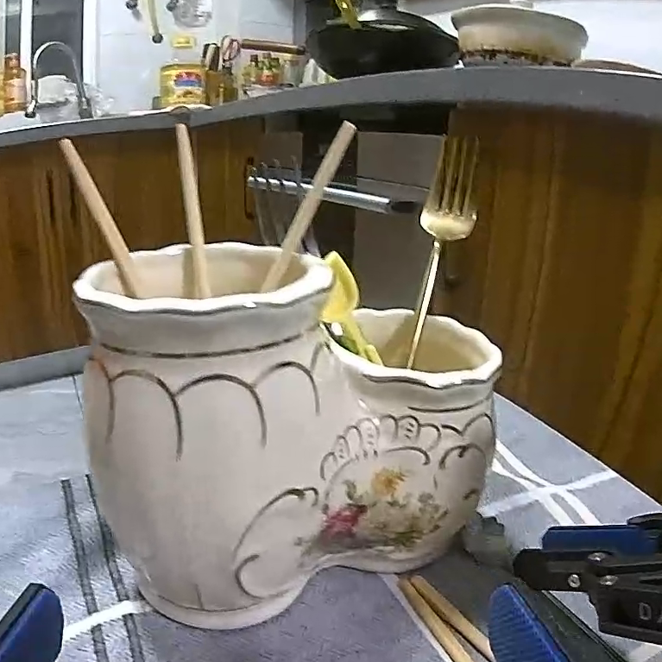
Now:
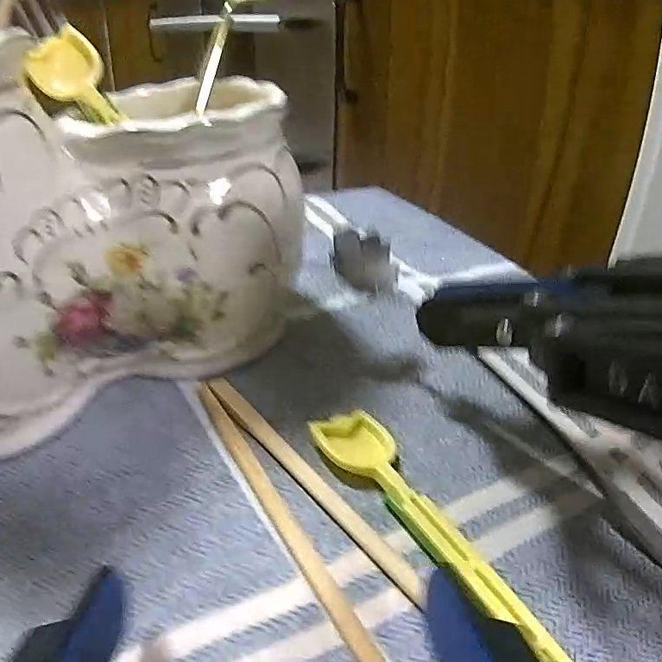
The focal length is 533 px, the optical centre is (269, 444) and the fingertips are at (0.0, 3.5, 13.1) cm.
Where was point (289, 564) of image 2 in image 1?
out of view
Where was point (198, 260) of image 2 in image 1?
[437, 487]
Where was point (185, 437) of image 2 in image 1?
[396, 623]
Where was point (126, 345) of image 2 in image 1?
[355, 545]
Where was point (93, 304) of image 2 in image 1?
[352, 514]
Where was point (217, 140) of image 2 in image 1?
[466, 394]
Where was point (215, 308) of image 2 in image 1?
[435, 523]
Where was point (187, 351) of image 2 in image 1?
[399, 553]
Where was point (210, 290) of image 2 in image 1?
[437, 510]
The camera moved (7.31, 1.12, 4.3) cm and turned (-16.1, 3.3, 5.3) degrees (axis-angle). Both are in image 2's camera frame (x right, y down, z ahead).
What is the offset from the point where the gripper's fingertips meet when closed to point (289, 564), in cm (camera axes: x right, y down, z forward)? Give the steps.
Match in image 1: out of view, so can't triangulate
Depth ≈ 14.5 cm
Right of the camera = (x - centre x) · depth / focal length = (289 - 269) · 14.5 / 533 = 0.5 cm
Down from the camera = (y - centre y) · depth / focal length = (564 - 444) · 14.5 / 533 = 3.3 cm
Offset = (right, down, depth) - fingertips = (0.5, 3.3, 14.5) - (0.0, 3.5, 13.1) = (0.5, -0.2, 1.4) cm
Is that point where the fingertips would close? maybe
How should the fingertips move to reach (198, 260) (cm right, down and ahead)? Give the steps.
Match in image 1: (437, 487)
Lens distortion: small
Without the rotation = (437, 487) rotated by (16.1, -3.3, -5.3) degrees = (403, 322)
Shift in x = 403 - 198 = 205 px
Pixels from centre = 403 - 269 = 134 px
Depth = (focal length · move right - pixels from centre · move ahead) / shift = (533 · 7.31 - 134 · 4.3) / 205 = (3896.23 - 576.2) / 205 = 3320.03 / 205 = 16.2 cm
Right of the camera ≈ -2.3 cm
Down from the camera ≈ -5.9 cm
Offset = (right, down, depth) - fingertips = (-2.3, -5.9, 16.2) - (0.0, 3.5, 13.1) = (-2.3, -9.4, 3.1) cm
Is that point where the fingertips would close? no
